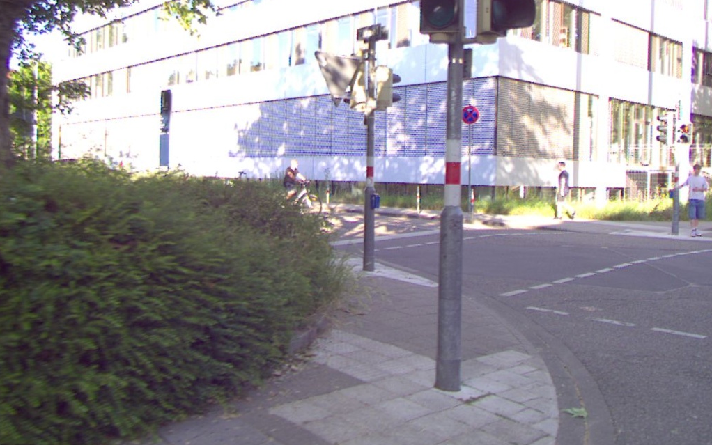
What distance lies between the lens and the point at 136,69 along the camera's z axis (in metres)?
50.9

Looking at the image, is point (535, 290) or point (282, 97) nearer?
point (535, 290)

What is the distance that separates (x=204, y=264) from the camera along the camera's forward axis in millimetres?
3885

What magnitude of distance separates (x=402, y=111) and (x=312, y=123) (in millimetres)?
6322

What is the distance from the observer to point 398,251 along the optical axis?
12.6 m

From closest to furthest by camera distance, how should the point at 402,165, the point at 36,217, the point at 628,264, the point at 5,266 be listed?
the point at 5,266 → the point at 36,217 → the point at 628,264 → the point at 402,165

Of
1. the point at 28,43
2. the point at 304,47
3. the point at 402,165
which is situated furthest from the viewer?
the point at 304,47

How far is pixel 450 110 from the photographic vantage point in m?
29.5

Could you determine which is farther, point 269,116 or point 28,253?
point 269,116

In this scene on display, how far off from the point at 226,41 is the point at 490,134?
20429mm

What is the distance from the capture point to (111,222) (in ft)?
11.6

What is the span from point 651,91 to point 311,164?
18.2 meters

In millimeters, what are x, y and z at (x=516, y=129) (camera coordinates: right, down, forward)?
(6568, -3683, 28724)

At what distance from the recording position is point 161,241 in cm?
374

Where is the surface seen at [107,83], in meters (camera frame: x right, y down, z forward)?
(-20.13, -10.81, 54.32)

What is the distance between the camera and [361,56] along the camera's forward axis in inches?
403

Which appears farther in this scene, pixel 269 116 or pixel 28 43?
pixel 269 116

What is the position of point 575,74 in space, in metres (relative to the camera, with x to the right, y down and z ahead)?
(9.84, -6.42, 31.52)

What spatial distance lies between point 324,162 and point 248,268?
1197 inches

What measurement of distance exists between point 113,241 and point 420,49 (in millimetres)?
27977

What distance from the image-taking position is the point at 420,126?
101 feet

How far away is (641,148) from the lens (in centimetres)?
3547

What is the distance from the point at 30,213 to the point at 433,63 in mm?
27761
